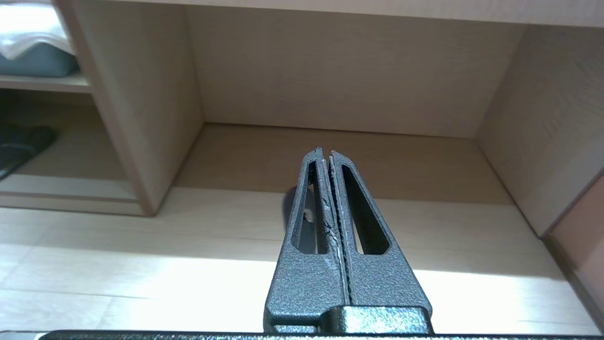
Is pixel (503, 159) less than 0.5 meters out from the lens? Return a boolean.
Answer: false
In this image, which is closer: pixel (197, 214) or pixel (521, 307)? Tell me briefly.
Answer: Comparing how far pixel (197, 214) and pixel (521, 307) are from the camera, the nearer is pixel (521, 307).
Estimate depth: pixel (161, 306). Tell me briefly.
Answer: Pixel (161, 306) appears at a camera distance of 0.726 meters.
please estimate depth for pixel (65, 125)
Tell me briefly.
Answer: The range from the camera to pixel (65, 125) is 1.127 meters.
